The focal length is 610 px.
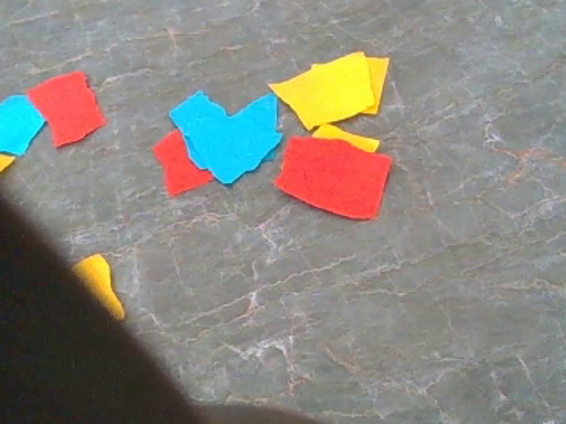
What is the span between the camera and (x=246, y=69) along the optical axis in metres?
0.429

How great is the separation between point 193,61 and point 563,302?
11.33 inches

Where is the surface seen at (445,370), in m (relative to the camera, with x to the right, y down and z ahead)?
(0.075, 0.074, 0.285)

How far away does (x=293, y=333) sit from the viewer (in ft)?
0.999

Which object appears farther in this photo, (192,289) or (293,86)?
(293,86)

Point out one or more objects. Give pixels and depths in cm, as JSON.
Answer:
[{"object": "smaller group", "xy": [8, 126], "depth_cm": 42.3}]

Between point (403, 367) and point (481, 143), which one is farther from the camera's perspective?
point (481, 143)

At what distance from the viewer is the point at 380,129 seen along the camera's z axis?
0.379m

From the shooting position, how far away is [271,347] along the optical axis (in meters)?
0.301

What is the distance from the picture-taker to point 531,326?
0.961 feet

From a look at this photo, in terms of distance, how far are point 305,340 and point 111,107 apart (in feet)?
0.738

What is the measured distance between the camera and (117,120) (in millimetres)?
415

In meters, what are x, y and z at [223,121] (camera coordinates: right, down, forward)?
(-0.039, -0.058, 0.399)

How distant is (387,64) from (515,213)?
138 mm

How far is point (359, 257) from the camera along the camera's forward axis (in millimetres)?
327

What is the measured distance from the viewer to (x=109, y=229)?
0.358 metres

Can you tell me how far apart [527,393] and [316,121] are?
7.82 inches

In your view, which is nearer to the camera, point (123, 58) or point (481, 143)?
point (481, 143)
